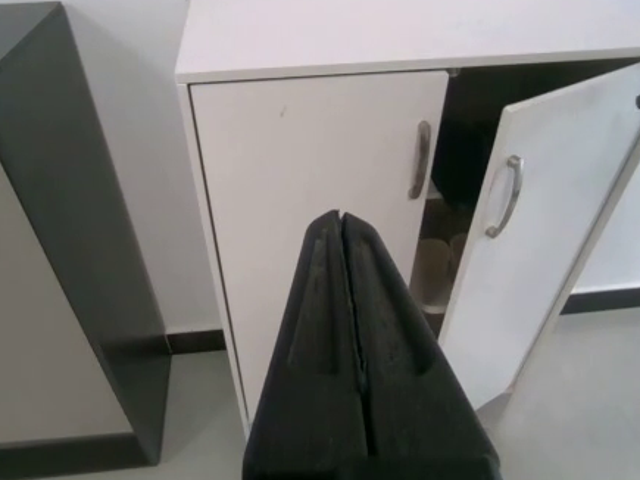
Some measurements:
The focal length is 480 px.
Estimate the camera's range to pixel 197,458.
1: 48.7 cm
2: 94.3 cm
3: 182.5 cm
4: 353.3 cm
Answer: 2
Find which of pixel 118,298 and pixel 611,284 lies farther from the camera.
1: pixel 118,298
2: pixel 611,284
Answer: 2
Which one is more distant from the lens: pixel 186,262 or pixel 512,127?
1: pixel 186,262
2: pixel 512,127
Answer: 1
From where the camera is, is pixel 230,401 the more distant one compared to pixel 143,103?
1: No
2: Yes
Answer: 2
Determine the distance from pixel 512,127 to pixel 611,284.
1: 98.3 cm
2: 31.3 cm
3: 55.5 cm
Answer: 1
Please determine how far apart pixel 186,262 and pixel 230,401 are.
1: 61.6 cm
2: 31.5 cm
Answer: 2
